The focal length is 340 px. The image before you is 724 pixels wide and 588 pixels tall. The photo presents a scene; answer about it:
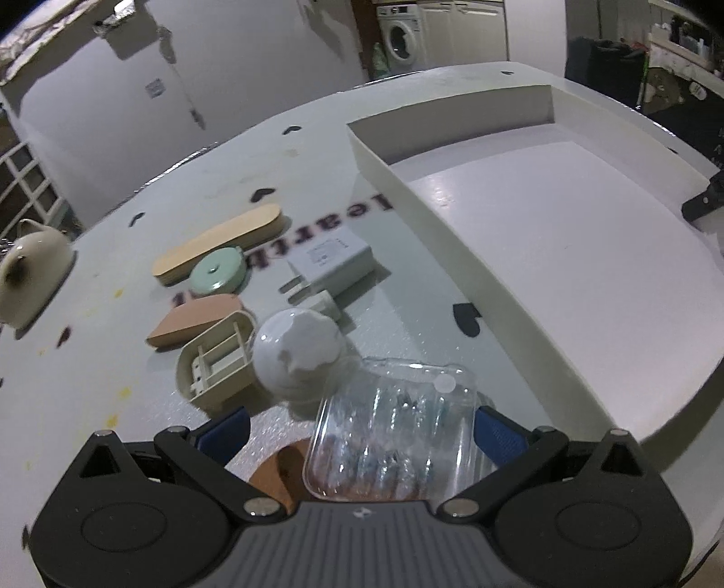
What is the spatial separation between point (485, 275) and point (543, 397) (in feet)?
0.22

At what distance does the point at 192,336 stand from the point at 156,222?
0.24m

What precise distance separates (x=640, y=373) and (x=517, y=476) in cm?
14.3

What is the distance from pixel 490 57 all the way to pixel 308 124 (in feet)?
6.33

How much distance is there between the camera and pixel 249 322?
20.4 centimetres

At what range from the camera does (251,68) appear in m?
0.79

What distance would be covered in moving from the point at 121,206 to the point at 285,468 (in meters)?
0.54

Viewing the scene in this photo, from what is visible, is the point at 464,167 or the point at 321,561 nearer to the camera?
the point at 321,561

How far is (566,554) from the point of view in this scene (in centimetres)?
4.0

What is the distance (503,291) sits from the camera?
14.3cm

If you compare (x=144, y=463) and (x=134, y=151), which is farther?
(x=134, y=151)

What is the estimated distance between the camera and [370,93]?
447 millimetres

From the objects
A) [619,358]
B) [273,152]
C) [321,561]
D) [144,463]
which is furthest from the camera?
[273,152]

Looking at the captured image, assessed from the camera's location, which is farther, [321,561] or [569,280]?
[569,280]

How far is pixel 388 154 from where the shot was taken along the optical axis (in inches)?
11.80

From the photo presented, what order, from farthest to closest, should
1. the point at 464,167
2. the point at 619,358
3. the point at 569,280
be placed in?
1. the point at 464,167
2. the point at 569,280
3. the point at 619,358

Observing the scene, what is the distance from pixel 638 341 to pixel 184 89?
1.20 m

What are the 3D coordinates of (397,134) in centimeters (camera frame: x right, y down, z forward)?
(3.5, -19.0, 28.7)

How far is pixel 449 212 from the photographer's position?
0.798 feet

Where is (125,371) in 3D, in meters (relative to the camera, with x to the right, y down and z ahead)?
(-0.194, 0.034, 0.227)

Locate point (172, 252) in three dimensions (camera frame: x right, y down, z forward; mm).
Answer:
(-179, -73, 278)

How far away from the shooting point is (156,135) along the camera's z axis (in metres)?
0.81

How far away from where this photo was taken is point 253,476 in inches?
6.14
